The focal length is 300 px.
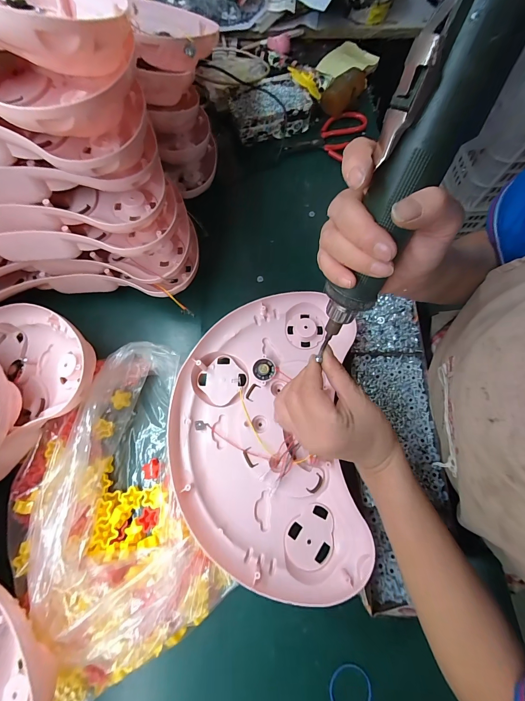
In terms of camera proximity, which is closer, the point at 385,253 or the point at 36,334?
the point at 385,253

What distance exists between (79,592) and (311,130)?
777 millimetres

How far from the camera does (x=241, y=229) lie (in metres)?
0.57

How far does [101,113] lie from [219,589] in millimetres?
486

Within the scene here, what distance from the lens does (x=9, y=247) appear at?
360 mm

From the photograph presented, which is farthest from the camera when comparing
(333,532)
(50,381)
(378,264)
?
(50,381)

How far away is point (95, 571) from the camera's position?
13.64 inches

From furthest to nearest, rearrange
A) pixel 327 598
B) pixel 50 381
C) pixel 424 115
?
pixel 50 381, pixel 327 598, pixel 424 115

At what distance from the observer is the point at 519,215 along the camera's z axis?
285 millimetres

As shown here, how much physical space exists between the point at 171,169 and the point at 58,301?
28.8cm

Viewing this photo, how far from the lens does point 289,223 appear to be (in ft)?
1.74

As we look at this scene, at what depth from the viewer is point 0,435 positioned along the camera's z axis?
320mm

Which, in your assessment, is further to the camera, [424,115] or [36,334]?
[36,334]

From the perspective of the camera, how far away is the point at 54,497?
0.35 meters

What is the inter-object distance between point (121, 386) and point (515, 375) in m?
0.44

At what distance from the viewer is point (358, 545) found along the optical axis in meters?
0.34

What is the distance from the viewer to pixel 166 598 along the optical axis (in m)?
0.32

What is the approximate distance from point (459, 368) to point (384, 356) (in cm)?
14.3

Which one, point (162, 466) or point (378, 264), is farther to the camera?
point (162, 466)

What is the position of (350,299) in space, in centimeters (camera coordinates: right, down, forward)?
(6.9, -4.0, 22.7)

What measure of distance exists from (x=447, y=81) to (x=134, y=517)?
501mm

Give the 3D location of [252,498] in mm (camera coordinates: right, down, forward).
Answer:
(-10, 173, 370)

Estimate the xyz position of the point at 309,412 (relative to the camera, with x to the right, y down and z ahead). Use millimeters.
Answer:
(42, 53, 266)
